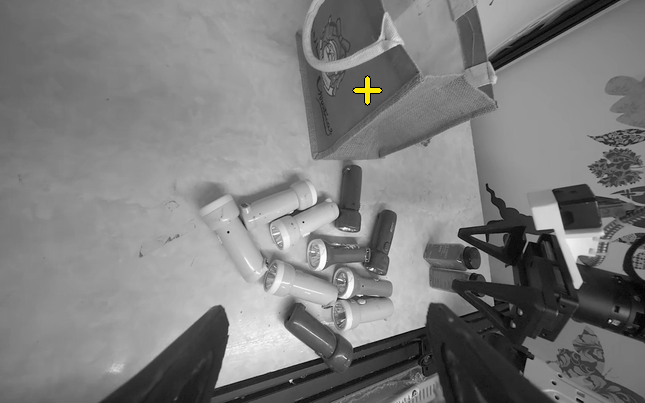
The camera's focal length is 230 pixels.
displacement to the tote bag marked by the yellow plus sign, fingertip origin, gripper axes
5.7 centimeters to the right, then 6.8 centimeters up, then 26.8 centimeters forward.
